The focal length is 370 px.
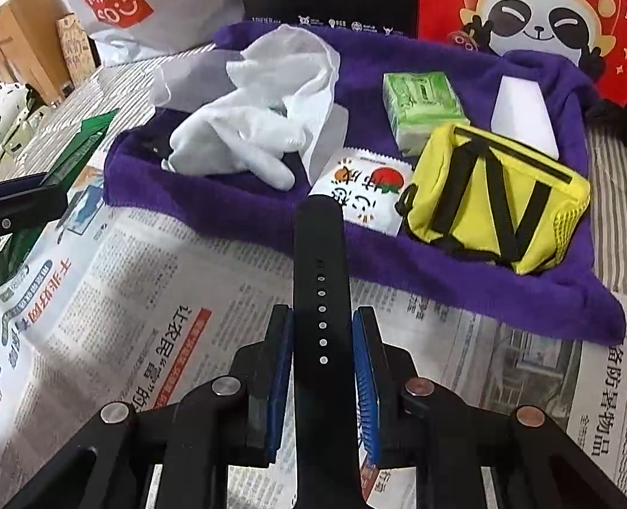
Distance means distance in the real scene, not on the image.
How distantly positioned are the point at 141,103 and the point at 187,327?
272 millimetres

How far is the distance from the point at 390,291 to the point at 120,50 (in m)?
0.461

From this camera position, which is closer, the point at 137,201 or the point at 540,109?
the point at 540,109

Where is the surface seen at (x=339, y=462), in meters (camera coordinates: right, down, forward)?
(0.008, 0.067, 0.103)

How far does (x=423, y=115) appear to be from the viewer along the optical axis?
23.4 centimetres

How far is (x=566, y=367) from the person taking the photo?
0.560ft

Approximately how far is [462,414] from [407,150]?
21.5 centimetres

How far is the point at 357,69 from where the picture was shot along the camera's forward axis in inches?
12.17

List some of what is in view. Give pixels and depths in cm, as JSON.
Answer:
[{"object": "black watch strap", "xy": [320, 295], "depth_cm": 13.1}]

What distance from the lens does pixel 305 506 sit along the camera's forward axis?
96 millimetres

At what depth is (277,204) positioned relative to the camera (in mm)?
207

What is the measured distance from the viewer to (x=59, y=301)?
238mm

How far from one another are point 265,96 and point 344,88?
87 millimetres

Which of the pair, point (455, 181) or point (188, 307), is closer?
point (455, 181)

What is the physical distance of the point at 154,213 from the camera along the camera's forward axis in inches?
10.42

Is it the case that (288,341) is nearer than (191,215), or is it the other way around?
(288,341)

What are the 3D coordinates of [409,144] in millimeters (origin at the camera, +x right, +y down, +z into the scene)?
(69, -78, 245)

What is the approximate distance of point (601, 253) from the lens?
0.201m
